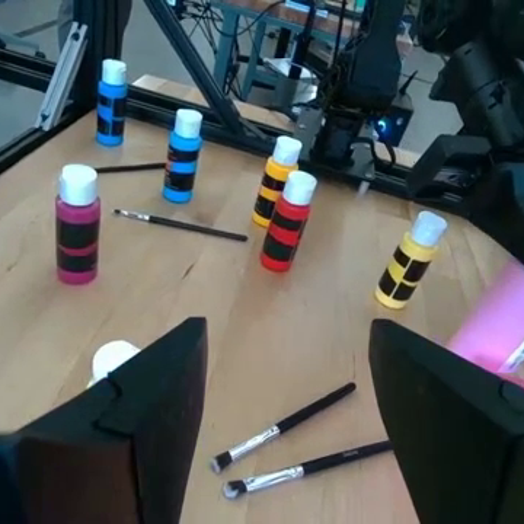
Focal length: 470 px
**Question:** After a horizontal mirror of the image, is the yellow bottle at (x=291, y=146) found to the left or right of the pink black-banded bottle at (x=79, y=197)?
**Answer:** left

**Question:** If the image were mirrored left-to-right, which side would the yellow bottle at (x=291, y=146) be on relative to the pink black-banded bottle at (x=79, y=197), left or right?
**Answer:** left

